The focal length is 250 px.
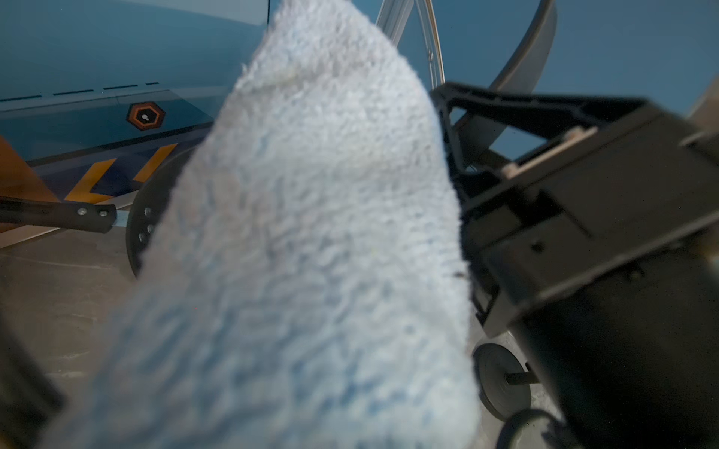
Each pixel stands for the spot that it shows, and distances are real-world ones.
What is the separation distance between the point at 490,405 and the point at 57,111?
713 mm

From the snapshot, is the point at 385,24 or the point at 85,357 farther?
the point at 385,24

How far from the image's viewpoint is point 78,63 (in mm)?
273

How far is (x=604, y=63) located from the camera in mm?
353

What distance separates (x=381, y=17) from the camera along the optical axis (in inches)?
20.23

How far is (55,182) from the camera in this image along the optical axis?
34.1 centimetres

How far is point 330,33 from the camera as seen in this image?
6.5cm

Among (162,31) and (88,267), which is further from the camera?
(88,267)

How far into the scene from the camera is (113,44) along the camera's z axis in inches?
11.05

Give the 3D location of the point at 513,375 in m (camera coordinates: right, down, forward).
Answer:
(0.286, 0.254, 0.441)

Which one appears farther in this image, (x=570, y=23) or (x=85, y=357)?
(x=570, y=23)

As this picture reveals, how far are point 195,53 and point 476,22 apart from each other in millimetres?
455

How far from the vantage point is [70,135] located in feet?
1.034

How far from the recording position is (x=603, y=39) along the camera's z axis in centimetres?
34.5

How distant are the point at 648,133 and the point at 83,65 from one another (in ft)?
1.475

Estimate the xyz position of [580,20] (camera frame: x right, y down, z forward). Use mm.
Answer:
(323, -265, 353)

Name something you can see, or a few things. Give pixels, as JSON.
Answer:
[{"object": "cloth", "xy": [311, 232]}]

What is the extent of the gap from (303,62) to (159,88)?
1.310 feet
